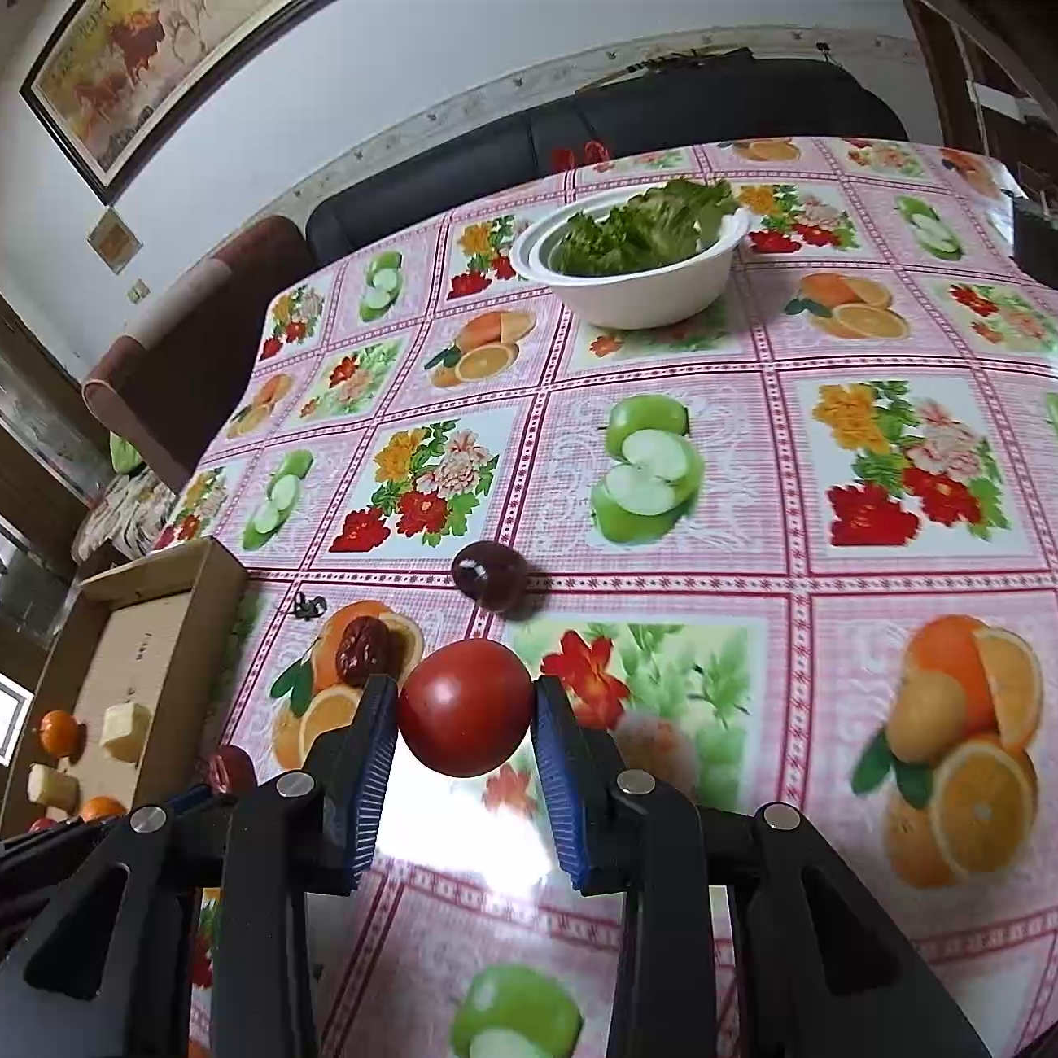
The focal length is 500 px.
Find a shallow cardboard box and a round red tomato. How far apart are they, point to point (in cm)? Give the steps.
Shallow cardboard box: pixel (146, 630), depth ≈ 31.3 cm
Round red tomato: pixel (468, 699), depth ≈ 10.6 cm
Gap in the image plane ≈ 23.3 cm
Depth gap = 31.3 - 10.6 = 20.7 cm
Total distance = sqrt(gap in the image plane^2 + depth gap^2) = sqrt(23.3^2 + 20.7^2) = 31.2 cm
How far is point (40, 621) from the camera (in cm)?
221.1
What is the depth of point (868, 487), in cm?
14.6
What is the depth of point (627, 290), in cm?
21.5
